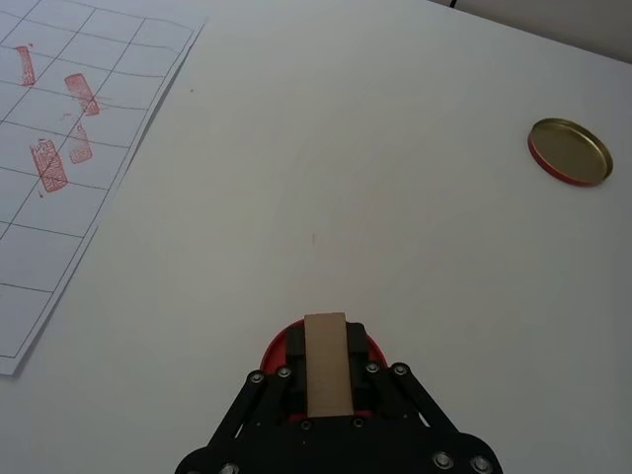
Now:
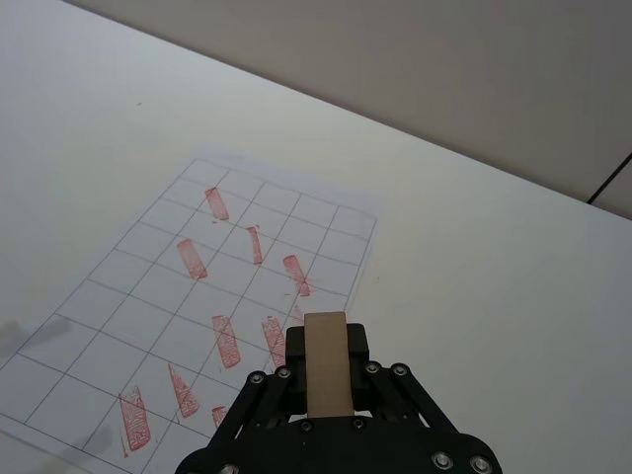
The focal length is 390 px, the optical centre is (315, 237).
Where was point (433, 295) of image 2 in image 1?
[256, 103]
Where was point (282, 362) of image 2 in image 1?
[55, 184]
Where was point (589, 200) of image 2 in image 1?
[450, 4]
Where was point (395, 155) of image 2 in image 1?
out of view
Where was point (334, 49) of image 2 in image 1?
out of view
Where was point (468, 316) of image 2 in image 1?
[297, 120]
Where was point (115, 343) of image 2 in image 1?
out of view
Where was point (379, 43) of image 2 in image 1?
out of view
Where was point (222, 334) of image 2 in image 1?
out of view
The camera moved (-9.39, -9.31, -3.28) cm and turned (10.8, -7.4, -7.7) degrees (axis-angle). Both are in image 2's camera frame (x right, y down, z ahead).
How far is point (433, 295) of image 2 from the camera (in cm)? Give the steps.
Match in image 1: (256, 103)
Lens distortion: small
Without the rotation = (256, 103) rotated by (-10.8, 7.4, 7.7) degrees = (321, 179)
Disparity in y = 179 − 295 = -116 px
Pixels from centre = 179 − 237 = -58 px
Depth = (focal length × move down − pixels from centre × move ahead) / disparity = (390 × (-9.31) − (-58) × (-3.28)) / (-116) = (-3630.9 − 190.24) / (-116) = -3821.14 / (-116) = 32.9 cm
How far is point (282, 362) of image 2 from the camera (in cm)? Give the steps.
Match in image 1: (55, 184)
Lens distortion: small
Without the rotation = (55, 184) rotated by (-10.8, 7.4, 7.7) degrees = (129, 231)
Disparity in x = 129 − 282 = -153 px
Pixels from centre = 129 − 315 = -186 px
Depth = (focal length × move right − pixels from centre × move ahead) / disparity = (390 × (-9.39) − (-186) × (-3.28)) / (-153) = (-3662.1 − 610.08) / (-153) = -4272.18 / (-153) = 27.9 cm
